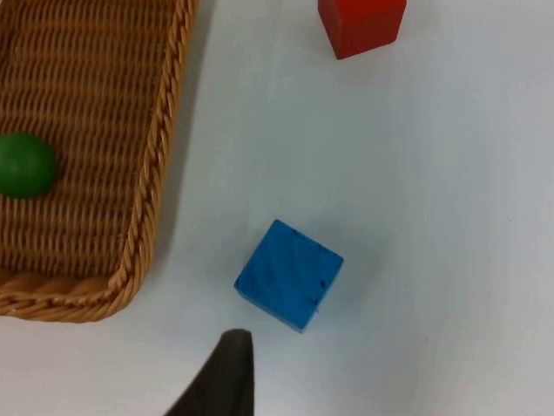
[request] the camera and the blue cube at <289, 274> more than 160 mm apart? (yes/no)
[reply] Yes
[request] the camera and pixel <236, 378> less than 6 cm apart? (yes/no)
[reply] No
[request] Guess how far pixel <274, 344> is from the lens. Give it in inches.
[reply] The camera is 13.8 in from pixel <274, 344>.
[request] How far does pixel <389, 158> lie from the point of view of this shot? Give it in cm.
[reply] It's roughly 38.7 cm from the lens.
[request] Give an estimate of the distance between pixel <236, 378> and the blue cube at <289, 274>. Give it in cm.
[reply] It comes to 22.8 cm.
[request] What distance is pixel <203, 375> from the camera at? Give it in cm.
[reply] It's about 9.2 cm away.
